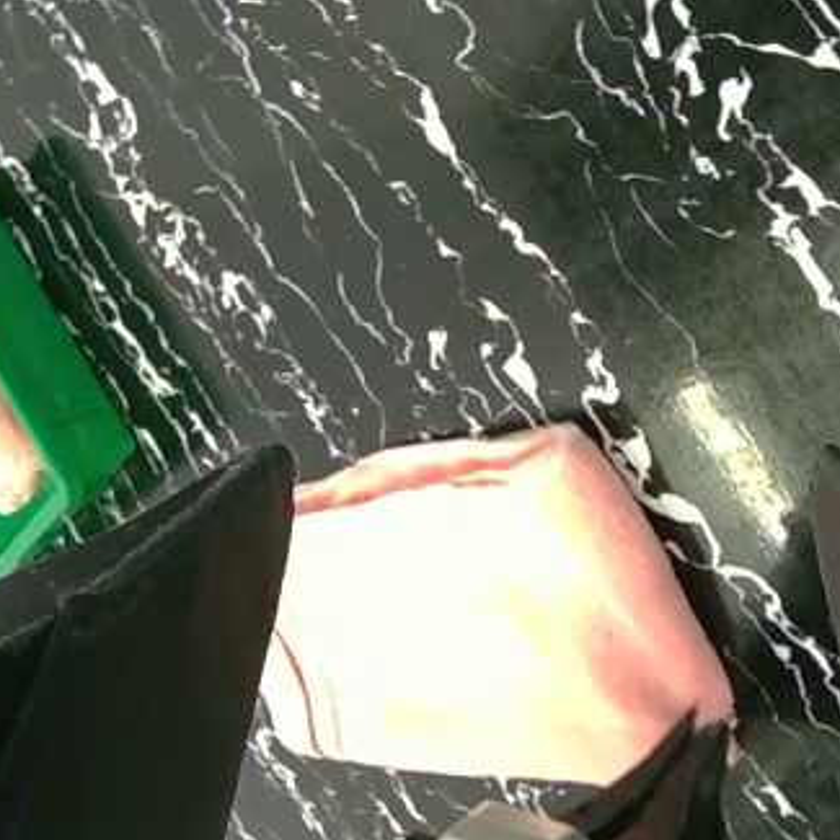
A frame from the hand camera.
Should the TCP slide left or right to align with the towel at (484, 621)? Tell me briefly.
Relative to the gripper, the towel at (484, 621) is on the left.
How far does the TCP still need to travel forward to reach the level of the towel at (484, 621)? Tell me briefly.
Along the tool axis, the towel at (484, 621) sits beyond the tool tip by 12.5 cm.
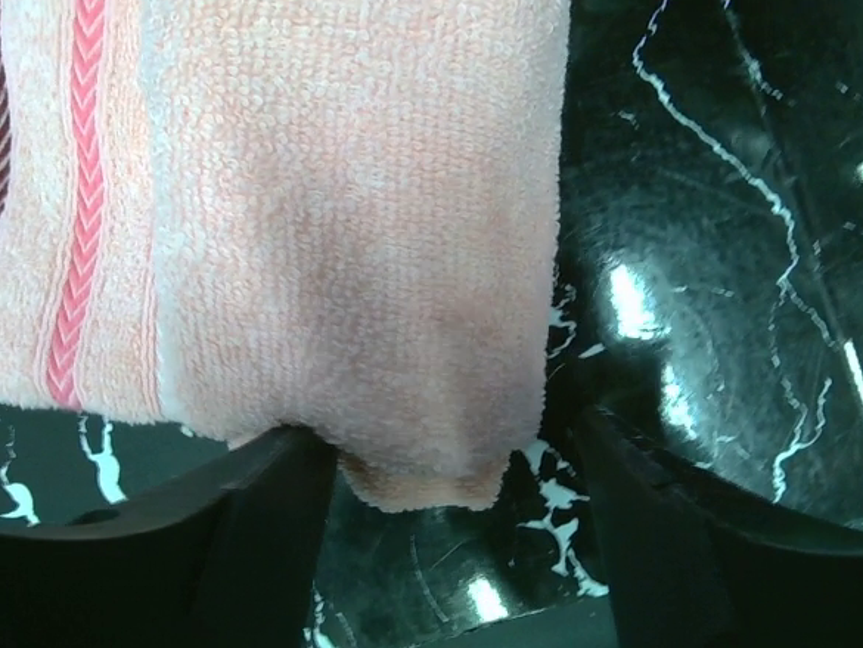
Should the TCP slide left or right to align with the towel at (278, 200)? Tell me briefly.
Relative to the gripper, the towel at (278, 200) is on the left.
How far does the TCP still need to travel forward to reach the level of the towel at (278, 200)? Tell me briefly.
Along the tool axis, the towel at (278, 200) sits beyond the tool tip by 1.9 cm.
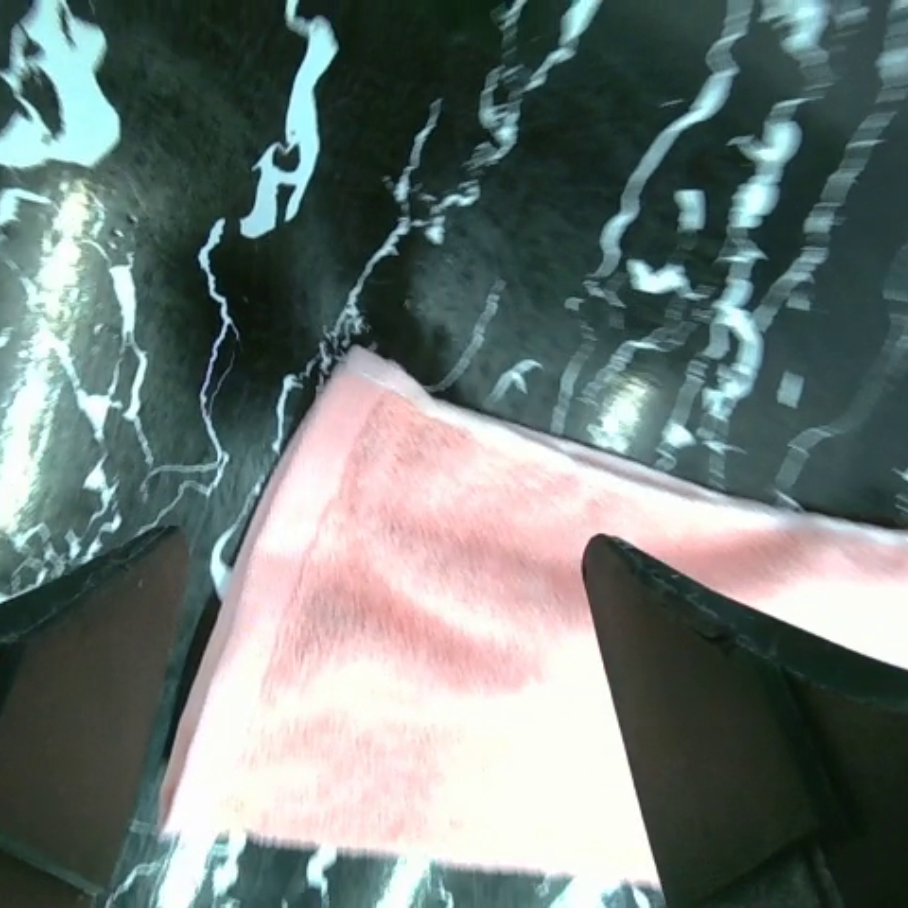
How far does the TCP still need to travel forward to reach the level of the towel at (401, 695)? Tell me briefly.
Along the tool axis, the towel at (401, 695) sits beyond the tool tip by 0.7 cm.
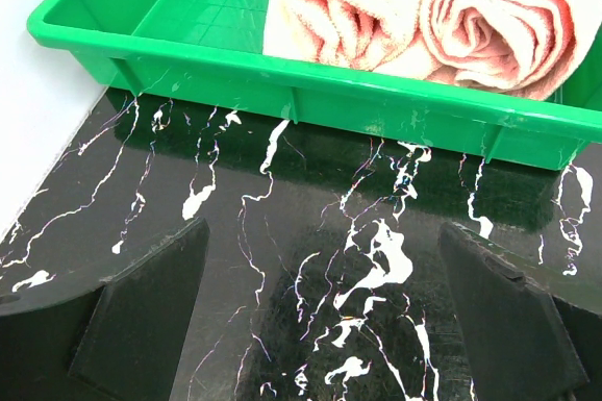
How far does the TCP still need to travel forward to reach the level of the towel at (512, 5)? Tell me briefly.
Along the tool axis, the towel at (512, 5) sits beyond the tool tip by 12.6 cm.
